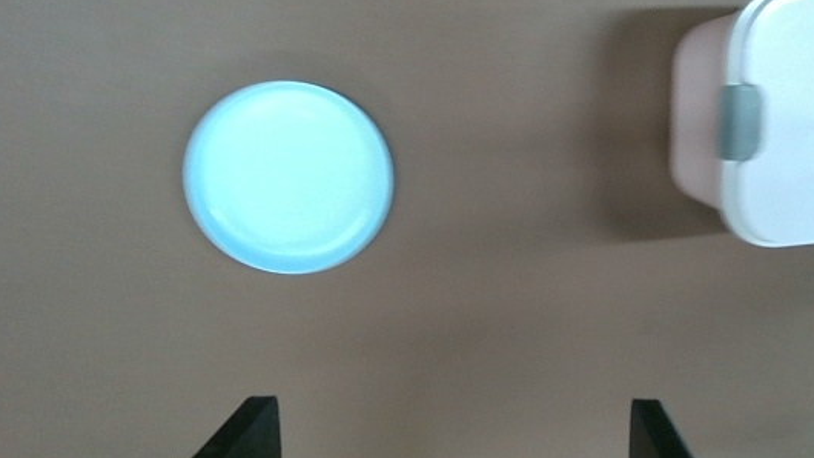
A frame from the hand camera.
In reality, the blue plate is 19 centimeters wide.
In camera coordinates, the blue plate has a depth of 58 centimeters.
